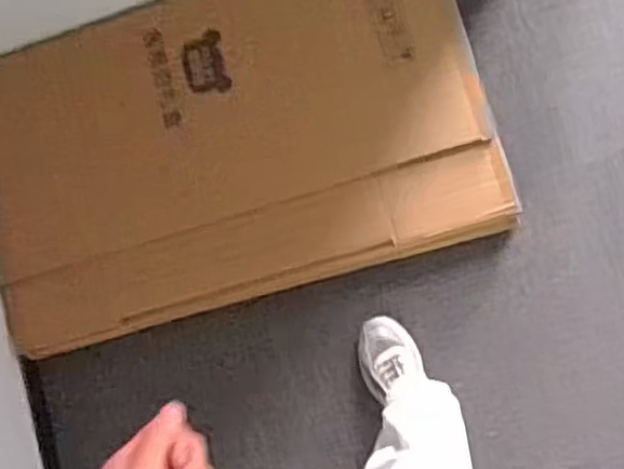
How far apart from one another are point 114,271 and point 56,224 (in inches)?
5.36

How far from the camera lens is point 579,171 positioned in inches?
52.64

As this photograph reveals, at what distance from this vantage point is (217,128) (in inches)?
54.25

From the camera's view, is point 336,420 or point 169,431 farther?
point 336,420

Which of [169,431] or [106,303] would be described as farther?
[106,303]

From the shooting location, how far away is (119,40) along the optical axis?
1388 mm

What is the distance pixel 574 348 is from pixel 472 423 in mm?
226

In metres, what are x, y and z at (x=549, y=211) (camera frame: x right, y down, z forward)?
(0.426, -0.042, 1.328)

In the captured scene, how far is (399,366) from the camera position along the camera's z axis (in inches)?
49.82

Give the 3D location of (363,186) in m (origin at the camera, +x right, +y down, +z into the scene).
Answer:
(0.093, -0.086, 1.324)

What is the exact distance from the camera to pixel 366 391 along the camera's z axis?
133.5cm

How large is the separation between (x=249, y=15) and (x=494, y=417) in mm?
854

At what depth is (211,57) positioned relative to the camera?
1.370m

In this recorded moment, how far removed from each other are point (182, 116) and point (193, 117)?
2.0cm

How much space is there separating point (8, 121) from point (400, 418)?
2.925 feet

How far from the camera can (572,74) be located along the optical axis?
1368 millimetres

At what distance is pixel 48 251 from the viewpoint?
4.467 ft

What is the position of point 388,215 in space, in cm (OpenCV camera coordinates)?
(13.6, -3.3, 131.2)

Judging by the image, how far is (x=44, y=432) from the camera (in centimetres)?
135.3

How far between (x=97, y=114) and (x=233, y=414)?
62.0cm
